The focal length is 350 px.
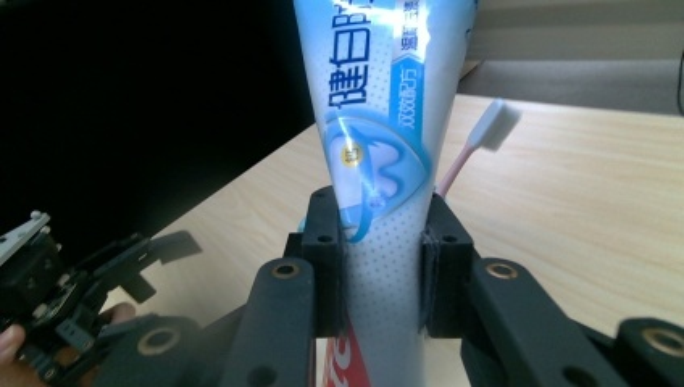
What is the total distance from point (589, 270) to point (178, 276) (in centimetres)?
40.8

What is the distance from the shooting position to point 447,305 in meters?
0.081

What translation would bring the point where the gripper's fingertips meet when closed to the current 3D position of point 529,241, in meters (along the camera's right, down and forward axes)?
(0.149, 0.034, 0.181)

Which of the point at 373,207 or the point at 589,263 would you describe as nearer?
the point at 373,207

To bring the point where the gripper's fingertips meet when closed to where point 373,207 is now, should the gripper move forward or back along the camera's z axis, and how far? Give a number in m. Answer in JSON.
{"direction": "back", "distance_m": 0.027}

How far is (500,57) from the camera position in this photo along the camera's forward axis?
4.804 ft

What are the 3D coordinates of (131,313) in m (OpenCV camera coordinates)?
(-0.184, 0.106, 0.306)

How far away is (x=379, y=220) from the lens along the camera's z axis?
0.085m

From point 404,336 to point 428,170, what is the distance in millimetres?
42

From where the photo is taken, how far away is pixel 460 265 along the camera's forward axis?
0.256 feet

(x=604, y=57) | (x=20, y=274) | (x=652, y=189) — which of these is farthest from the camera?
(x=604, y=57)

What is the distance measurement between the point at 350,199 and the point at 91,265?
29.4cm

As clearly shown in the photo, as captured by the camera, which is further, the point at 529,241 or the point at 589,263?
the point at 529,241

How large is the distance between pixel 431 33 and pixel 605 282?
0.846 ft

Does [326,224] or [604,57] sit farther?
[604,57]

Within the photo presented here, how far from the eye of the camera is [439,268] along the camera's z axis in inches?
3.08

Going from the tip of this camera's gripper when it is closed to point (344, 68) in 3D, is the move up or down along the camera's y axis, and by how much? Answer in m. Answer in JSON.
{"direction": "up", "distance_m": 0.036}

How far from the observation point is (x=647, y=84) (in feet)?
4.278

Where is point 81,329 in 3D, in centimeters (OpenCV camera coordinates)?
(-17.2, 9.1, 23.1)

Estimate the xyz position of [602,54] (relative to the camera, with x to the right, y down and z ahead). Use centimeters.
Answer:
(89.7, -47.8, 119.5)

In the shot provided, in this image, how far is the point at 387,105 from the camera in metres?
0.081

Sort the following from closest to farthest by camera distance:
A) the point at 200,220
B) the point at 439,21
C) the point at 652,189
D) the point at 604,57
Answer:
the point at 439,21 < the point at 652,189 < the point at 200,220 < the point at 604,57

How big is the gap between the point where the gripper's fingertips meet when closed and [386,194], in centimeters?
2.9

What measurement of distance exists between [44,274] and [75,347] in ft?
0.232

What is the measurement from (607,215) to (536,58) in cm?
132.5

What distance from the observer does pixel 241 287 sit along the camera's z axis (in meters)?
0.361

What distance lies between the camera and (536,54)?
1353mm
